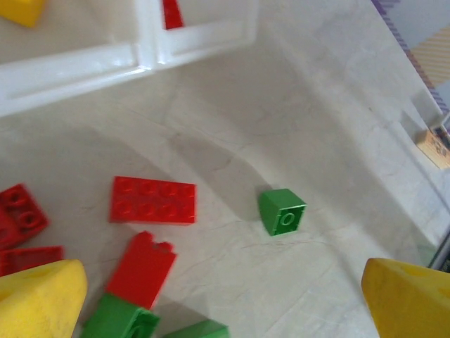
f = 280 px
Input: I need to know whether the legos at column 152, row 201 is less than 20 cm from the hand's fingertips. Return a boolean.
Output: True
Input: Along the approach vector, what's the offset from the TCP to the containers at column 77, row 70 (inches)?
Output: About 5 in, forward only.
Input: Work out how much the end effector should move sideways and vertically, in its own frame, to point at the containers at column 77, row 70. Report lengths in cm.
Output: Go 10 cm left and 5 cm up.
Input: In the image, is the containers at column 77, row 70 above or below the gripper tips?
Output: The containers at column 77, row 70 appears above the gripper tips in the image.
